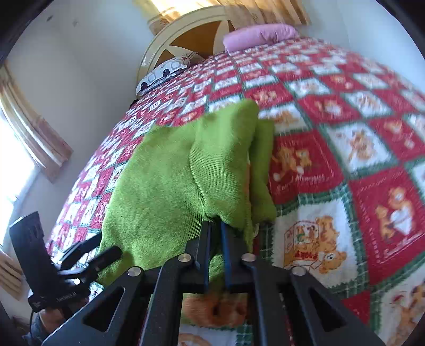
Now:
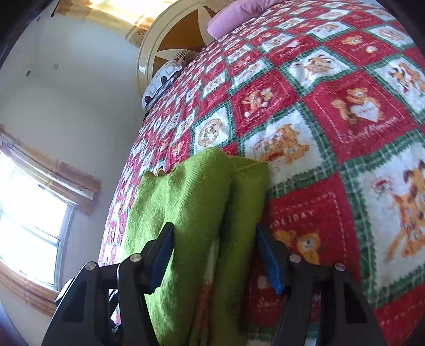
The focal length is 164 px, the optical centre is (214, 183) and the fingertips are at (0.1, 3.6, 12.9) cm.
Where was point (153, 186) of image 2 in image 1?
[169, 132]
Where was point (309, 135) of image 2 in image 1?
[299, 116]
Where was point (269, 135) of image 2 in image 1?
[273, 113]
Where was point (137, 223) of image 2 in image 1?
[147, 161]
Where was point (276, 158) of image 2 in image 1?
[279, 122]
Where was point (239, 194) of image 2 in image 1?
[260, 132]
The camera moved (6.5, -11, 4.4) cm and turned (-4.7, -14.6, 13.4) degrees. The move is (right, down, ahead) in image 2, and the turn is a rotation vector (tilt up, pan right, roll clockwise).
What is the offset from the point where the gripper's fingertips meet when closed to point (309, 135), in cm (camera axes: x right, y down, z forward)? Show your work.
Same point in image 1: (299, 116)
Lens distortion: too large to triangulate
Depth by eye ~ 11.7 cm
Right of the camera ~ 8.0 cm
Down from the camera ~ -4.0 cm
Offset = (right, down, depth) - fingertips = (8.0, -4.0, 11.7) - (0.1, 3.6, 12.9) = (7.9, -7.6, -1.2) cm
If I closed now, would that point be between the fingertips? no
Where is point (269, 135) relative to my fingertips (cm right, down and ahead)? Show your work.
Same point in image 1: (273, 113)
Lens distortion: too large to triangulate
Depth by eye ~ 15.3 cm
Right of the camera ~ 5.5 cm
Down from the camera ~ -4.8 cm
Offset = (right, down, depth) - fingertips = (5.5, -4.8, 15.3) - (0.1, 3.6, 12.9) = (5.4, -8.4, 2.4) cm
If I closed now, would that point be between the fingertips? no
